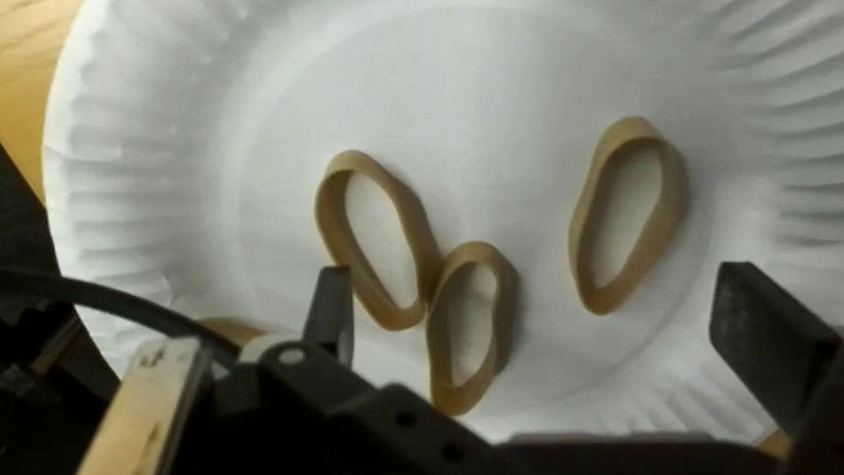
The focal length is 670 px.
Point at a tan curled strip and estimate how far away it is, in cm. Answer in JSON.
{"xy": [629, 138], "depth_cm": 17.2}
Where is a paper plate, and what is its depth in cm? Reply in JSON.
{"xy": [431, 29], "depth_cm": 16.7}
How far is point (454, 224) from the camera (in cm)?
19.1
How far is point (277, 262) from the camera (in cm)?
19.9
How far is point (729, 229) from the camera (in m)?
0.187
